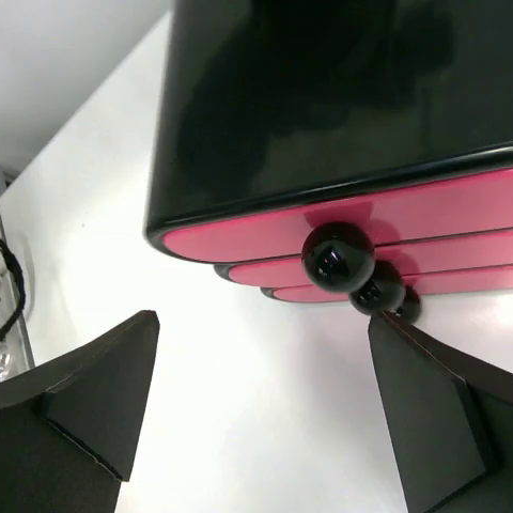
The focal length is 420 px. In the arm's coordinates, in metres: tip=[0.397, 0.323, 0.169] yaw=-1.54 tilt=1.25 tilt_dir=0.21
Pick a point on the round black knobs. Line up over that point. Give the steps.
Round black knobs: pixel (337, 258)
Going straight down, the gripper lands at: (384, 368)
Gap right in the picture ~ 0.022 m, after correcting for the viewing angle (in raw pixels, the point is left of the landing spot)
Gap up in the picture ~ 0.027 m
Picture right, in the arm's axes = (cos(yaw), sin(yaw)) = (cos(-1.54), sin(-1.54)) = (0.031, -1.000)
Picture up, in the arm's axes = (-sin(yaw), cos(yaw)) = (1.000, 0.031)
Move = gap right * picture right + gap up * picture up = 0.022 * (0.031, -1.000) + 0.027 * (1.000, 0.031) = (0.028, -0.021) m
Goal = tip + move = (0.397, 0.323) + (0.028, -0.021) = (0.425, 0.302) m
Length of the move = sqrt(0.028**2 + (-0.021)**2) = 0.035 m
Already lined up (within 0.02 m)? 0.035 >= 0.02, so no
